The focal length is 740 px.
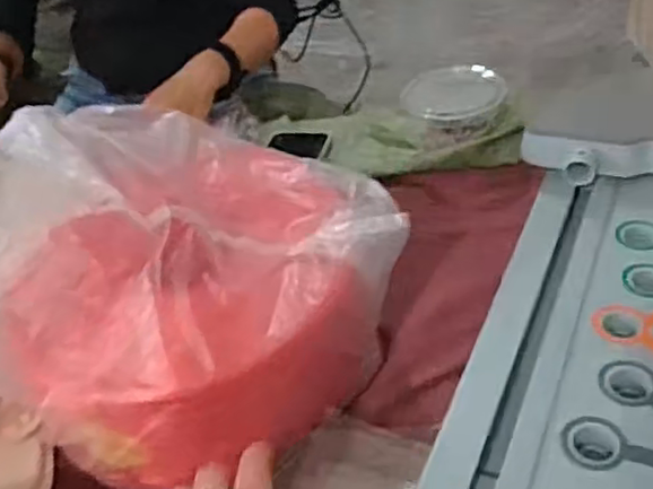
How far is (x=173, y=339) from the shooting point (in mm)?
482

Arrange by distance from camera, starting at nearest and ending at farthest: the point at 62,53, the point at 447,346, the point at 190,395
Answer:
the point at 190,395 → the point at 447,346 → the point at 62,53

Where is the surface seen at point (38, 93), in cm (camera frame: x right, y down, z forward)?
(-49.1, -26.0, 128.0)

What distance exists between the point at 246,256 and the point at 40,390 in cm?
16.0

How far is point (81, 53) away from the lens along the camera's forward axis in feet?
4.249

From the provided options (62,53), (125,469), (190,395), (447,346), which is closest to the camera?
(190,395)

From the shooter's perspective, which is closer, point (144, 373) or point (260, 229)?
point (144, 373)

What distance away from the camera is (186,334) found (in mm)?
483

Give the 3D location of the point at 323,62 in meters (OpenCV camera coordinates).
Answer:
(-0.010, -0.652, 2.617)

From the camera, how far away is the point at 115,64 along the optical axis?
1305 millimetres

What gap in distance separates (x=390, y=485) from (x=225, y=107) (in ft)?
2.133

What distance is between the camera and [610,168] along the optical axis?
25.82 inches

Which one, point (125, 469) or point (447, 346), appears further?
point (447, 346)

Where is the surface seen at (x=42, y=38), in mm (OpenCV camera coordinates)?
(-479, -348, 1258)

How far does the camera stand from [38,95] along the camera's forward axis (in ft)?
4.193

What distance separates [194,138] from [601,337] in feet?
1.188

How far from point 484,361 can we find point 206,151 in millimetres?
283

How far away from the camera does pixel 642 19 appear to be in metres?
2.562

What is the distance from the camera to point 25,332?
0.490 meters

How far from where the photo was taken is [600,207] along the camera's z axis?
64.2 centimetres

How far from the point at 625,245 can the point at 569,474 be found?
0.763 ft

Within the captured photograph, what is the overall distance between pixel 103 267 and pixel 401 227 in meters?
0.217

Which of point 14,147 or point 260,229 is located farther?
point 260,229
